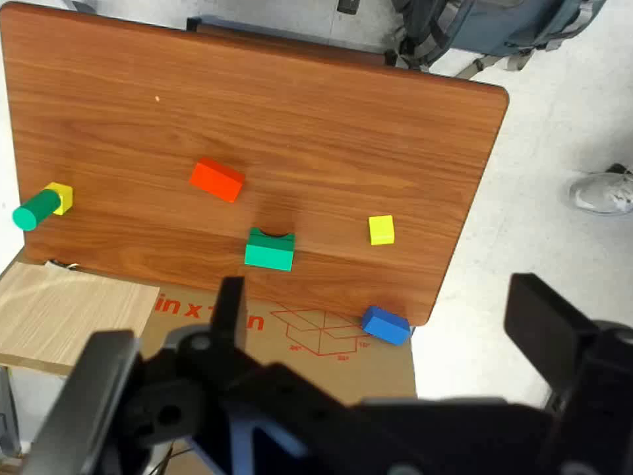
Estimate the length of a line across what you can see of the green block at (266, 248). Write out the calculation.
True size ≈ 5.9 cm
Opposite edges: (247, 245), (293, 253)
Size in the image = √((293 − 247)² + (253 − 245)²) = 47 px
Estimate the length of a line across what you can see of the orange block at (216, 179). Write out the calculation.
True size ≈ 6.2 cm
Opposite edges: (194, 168), (239, 190)
Size in the image = √((239 − 194)² + (190 − 168)²) = 50 px
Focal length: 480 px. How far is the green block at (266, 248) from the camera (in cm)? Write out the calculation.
Distance from the camera = focal length × true size / size in the image = 480 × 5.9 / 47 = 60.3 cm
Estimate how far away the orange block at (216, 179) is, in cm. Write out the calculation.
Distance from the camera = focal length × true size / size in the image = 480 × 6.2 / 50 = 59.5 cm
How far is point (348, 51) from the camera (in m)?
1.184
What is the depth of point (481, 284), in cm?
148.0
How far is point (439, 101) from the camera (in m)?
0.553
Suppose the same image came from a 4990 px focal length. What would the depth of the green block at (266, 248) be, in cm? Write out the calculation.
Distance from the camera = focal length × true size / size in the image = 4990 × 5.9 / 47 = 626.4 cm
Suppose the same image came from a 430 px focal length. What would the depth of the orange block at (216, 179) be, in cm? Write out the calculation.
Distance from the camera = focal length × true size / size in the image = 430 × 6.2 / 50 = 53.3 cm
